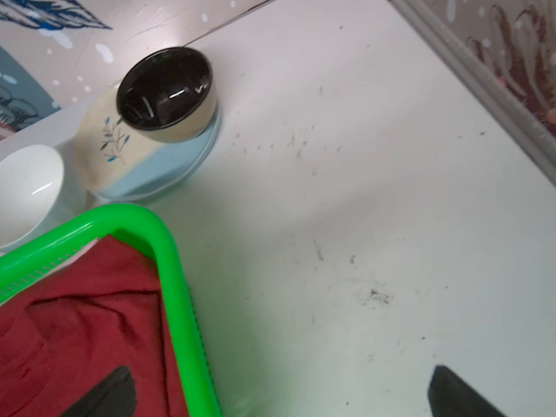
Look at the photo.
**Check if pixel x=284, y=337 is closer to camera than pixel x=68, y=33.**
Yes.

**Camera-to-pixel x=499, y=184 range?**
279 millimeters.

**From the camera's viewpoint, is pixel x=258, y=127 closer in than pixel x=259, y=301?**
No.

